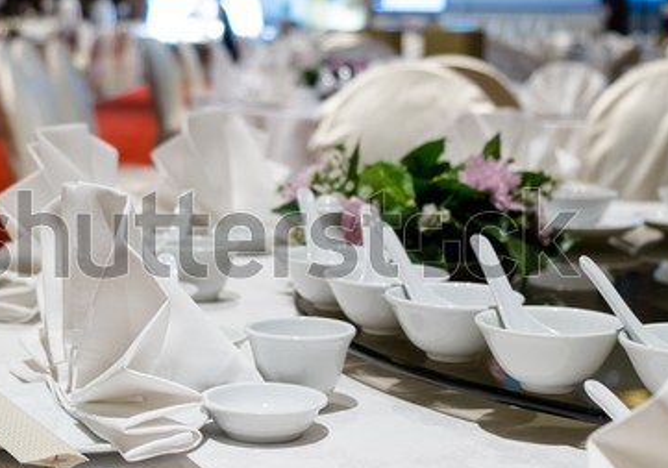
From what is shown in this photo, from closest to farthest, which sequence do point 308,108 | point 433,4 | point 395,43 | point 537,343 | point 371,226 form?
1. point 537,343
2. point 371,226
3. point 308,108
4. point 395,43
5. point 433,4

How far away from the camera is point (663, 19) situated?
14.4 metres

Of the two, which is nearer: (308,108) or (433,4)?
(308,108)

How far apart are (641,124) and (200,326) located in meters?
2.70

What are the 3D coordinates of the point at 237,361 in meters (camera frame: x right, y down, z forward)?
(-0.09, 0.12, 1.12)

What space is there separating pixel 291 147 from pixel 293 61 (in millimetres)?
4022

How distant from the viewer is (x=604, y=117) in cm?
371

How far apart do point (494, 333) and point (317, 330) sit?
0.21 m

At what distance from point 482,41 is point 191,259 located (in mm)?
6282

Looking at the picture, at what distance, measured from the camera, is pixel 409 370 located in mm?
1208

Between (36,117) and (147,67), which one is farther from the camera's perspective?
(147,67)

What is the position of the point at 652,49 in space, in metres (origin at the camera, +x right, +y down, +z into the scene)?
(2.61, -1.52, 10.40)

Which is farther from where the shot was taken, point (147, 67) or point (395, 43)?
point (395, 43)

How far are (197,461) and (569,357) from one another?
0.33 meters

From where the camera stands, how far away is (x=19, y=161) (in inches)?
126

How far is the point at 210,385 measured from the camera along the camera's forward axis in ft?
3.67

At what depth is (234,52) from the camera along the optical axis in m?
8.06

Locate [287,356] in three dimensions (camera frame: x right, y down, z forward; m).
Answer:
(-0.04, 0.11, 1.12)

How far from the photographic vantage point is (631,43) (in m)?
10.1

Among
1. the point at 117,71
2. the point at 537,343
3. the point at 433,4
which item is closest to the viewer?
the point at 537,343

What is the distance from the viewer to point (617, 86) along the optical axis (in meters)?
3.74

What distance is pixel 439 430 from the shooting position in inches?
41.6

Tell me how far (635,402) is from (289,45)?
1018 centimetres
